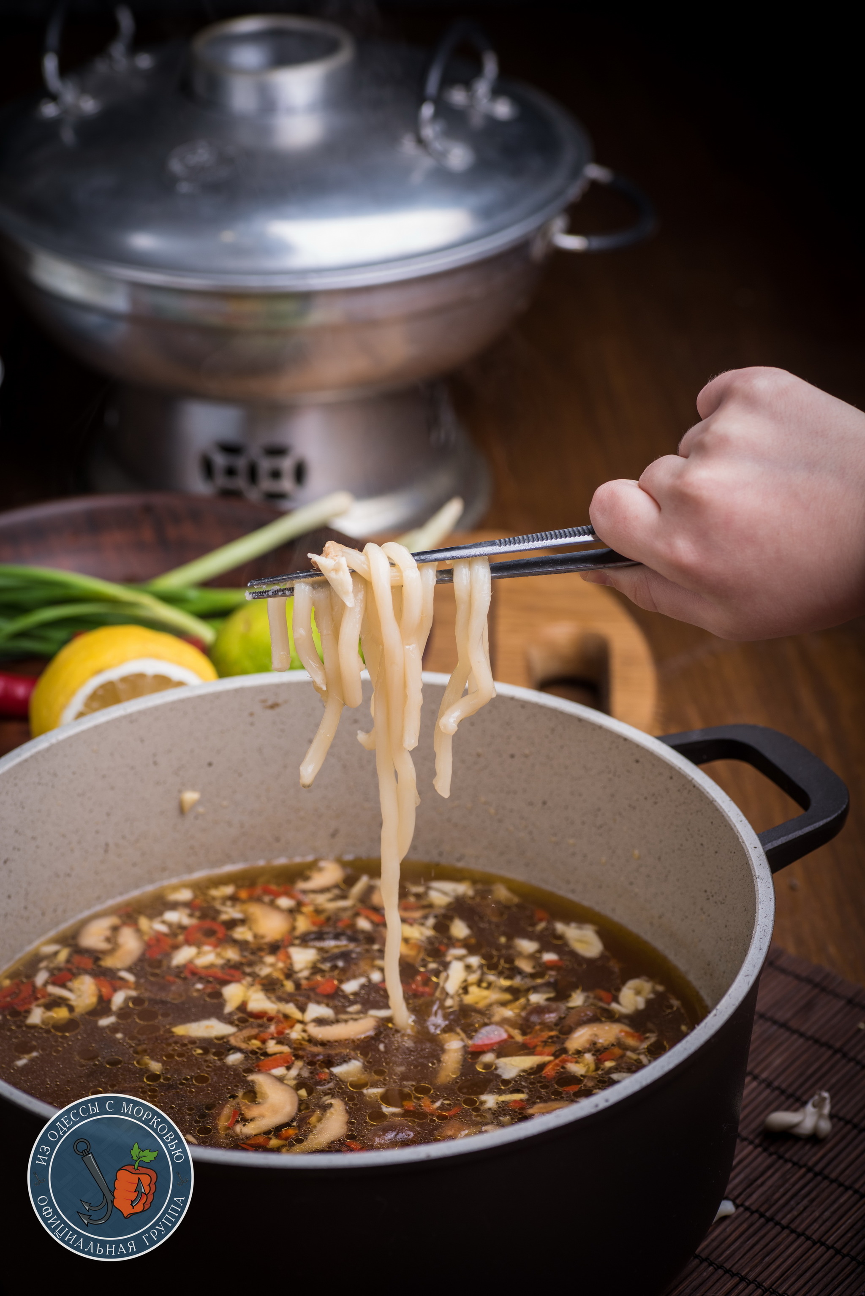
The physical width of the green onion at (256, 542) comes out to 1.0 cm.
The distance from the green lime at (251, 640) to the wooden cutting board at (559, 643) is 16.8 cm.
From the lens, the green onion at (256, 542) is about 92.2 cm away.
The z-distance from the camera to the wooden cutting board is 93.9 cm.
The actual length of the lemon half is close to 7.1 cm.
Relative to the camera, the lemon half sits at a depth of 80.4 cm.
Of the metal tongs and the green lime, the one nearer the lens is the metal tongs.
